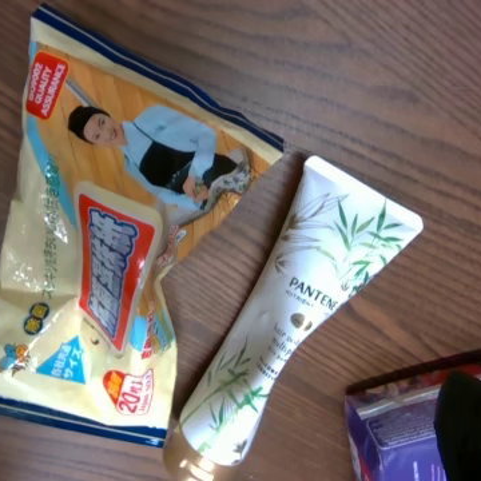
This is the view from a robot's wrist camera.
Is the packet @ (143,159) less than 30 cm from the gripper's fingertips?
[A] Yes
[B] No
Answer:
A
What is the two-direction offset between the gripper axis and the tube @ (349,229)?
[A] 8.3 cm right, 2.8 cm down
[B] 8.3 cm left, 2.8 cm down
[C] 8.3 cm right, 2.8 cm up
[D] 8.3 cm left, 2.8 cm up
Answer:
A
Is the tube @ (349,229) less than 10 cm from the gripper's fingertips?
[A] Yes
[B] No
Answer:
B
